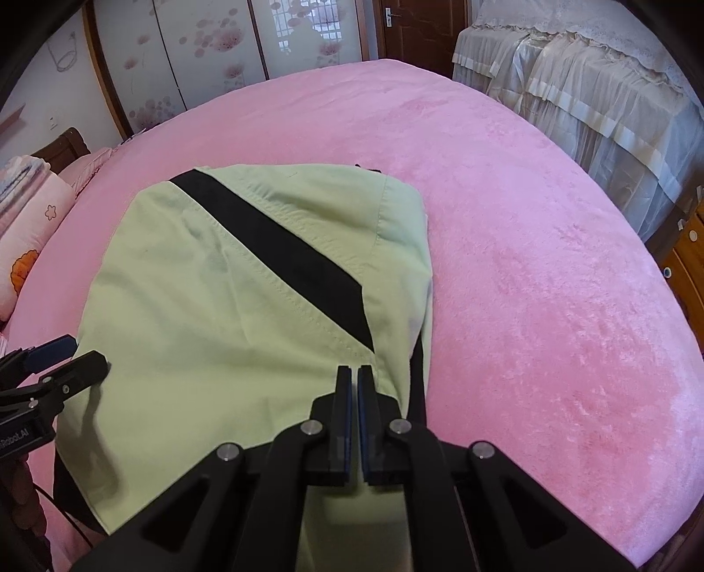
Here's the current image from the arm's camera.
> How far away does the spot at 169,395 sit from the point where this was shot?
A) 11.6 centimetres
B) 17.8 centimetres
A
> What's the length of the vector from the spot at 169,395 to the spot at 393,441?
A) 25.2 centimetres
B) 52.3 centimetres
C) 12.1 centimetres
C
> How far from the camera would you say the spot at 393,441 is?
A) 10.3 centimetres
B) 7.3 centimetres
B
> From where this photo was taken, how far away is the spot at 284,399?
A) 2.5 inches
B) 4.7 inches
B
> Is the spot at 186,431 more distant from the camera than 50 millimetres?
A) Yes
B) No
A
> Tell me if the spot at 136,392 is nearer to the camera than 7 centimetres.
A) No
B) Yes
A
